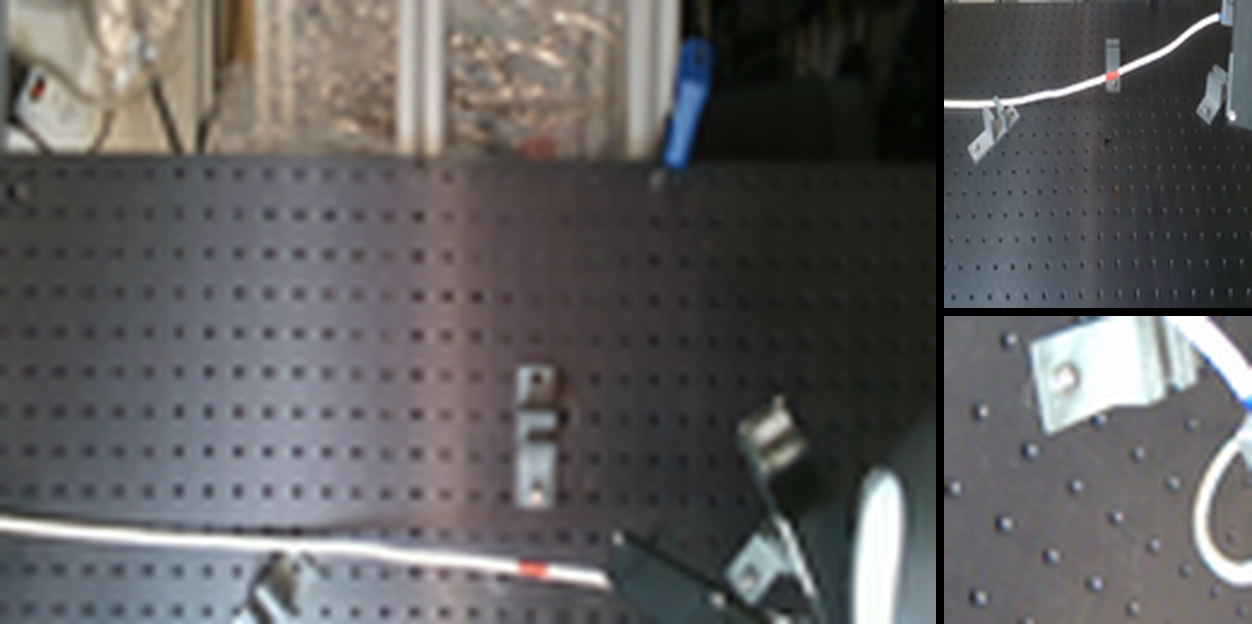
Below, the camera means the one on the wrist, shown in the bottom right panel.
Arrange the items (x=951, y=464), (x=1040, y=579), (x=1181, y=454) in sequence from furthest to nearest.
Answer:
(x=1181, y=454), (x=1040, y=579), (x=951, y=464)

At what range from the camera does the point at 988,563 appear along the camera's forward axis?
0.215 meters

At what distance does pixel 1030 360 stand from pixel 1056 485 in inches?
1.60

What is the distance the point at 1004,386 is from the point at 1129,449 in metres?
0.065

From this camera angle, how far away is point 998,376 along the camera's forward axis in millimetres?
212

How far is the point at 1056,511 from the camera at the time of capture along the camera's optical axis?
0.755 feet

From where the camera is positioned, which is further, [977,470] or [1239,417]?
[1239,417]

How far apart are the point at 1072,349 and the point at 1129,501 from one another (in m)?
0.060

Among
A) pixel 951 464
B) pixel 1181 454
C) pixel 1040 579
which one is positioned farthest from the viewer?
pixel 1181 454

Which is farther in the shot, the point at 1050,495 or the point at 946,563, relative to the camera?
the point at 1050,495

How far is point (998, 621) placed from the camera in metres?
0.218

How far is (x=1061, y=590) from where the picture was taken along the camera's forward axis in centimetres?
23.3

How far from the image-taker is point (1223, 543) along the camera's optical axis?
0.939 ft

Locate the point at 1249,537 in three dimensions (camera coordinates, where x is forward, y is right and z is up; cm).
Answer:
(29.8, 8.4, -2.9)

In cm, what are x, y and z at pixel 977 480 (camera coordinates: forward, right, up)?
(21.1, -4.7, -0.3)

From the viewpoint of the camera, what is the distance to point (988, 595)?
0.707 ft

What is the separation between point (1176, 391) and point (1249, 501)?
0.071 m

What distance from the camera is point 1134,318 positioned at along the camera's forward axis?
214 millimetres

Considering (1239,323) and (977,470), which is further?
(1239,323)

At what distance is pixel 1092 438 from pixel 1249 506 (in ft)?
0.352

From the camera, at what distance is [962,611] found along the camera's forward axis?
0.209 metres

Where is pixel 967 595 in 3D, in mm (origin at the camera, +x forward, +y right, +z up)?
(211, -52, -37)

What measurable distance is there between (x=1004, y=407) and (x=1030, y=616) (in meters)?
0.066
